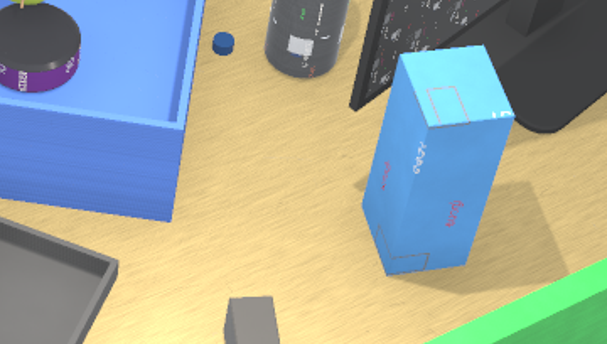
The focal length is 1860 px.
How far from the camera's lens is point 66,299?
1.489 m

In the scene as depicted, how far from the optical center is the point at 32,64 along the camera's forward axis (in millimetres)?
1596

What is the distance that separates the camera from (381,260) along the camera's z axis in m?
1.557

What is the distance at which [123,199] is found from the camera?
1.537m

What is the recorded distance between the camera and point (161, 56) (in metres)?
1.670

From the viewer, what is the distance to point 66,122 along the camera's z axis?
4.815ft

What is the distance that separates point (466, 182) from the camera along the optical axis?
1475mm

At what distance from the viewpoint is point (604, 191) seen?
5.391 ft
